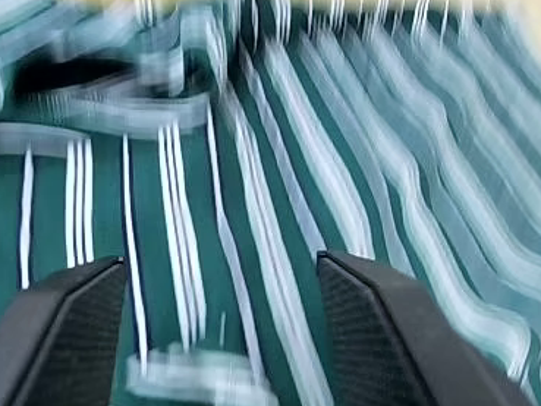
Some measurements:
[request] How much is the distance from the point at column 16, row 205 to the point at column 93, row 188?
(A) 0.027 m
(B) 0.017 m
[reply] (A) 0.027 m
[request] How far is the point at column 107, row 182 to the point at column 87, row 98?
(A) 0.018 m
(B) 0.027 m
(C) 0.012 m
(D) 0.040 m
[reply] (D) 0.040 m
[request] Camera distance of the point at column 16, row 205?
(A) 0.036 m
(B) 0.324 m
(C) 0.156 m
(D) 0.075 m
[reply] (C) 0.156 m
[request] depth check: the point at column 93, row 188 vs the point at column 469, row 60, which is farther
(A) the point at column 93, row 188
(B) the point at column 469, row 60
[reply] (B) the point at column 469, row 60
